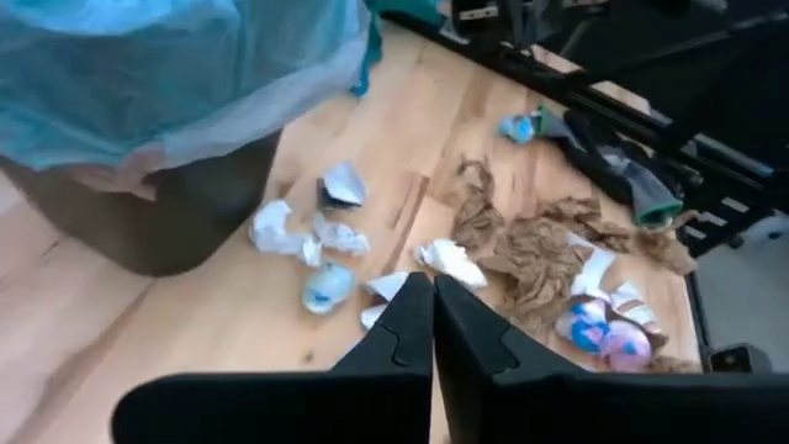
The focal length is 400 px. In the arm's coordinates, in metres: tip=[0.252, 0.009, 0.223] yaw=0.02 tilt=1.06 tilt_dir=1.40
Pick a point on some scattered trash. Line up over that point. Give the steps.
Scattered trash: at (439, 254)
Going straight down, the gripper lands: below the image
Error right in the image ≈ 0.097 m
Error up in the image ≈ 0.169 m
Image right, in the arm's axes = (cos(yaw), sin(yaw)) = (cos(0.02), sin(0.02)) = (1.000, 0.020)
Image up, in the arm's axes = (-sin(yaw), cos(yaw)) = (-0.020, 1.000)
Move = error right · image right + error up · image up = 0.097 · (1.000, 0.020) + 0.169 · (-0.020, 1.000) = (0.094, 0.171) m
Goal = tip + move = (0.252, 0.009) + (0.094, 0.171) = (0.346, 0.180) m
Distance to move = √(0.094² + 0.171²) = 0.195 m
Already lined up (within 0.02 m)? 0.195 ≥ 0.02, so no
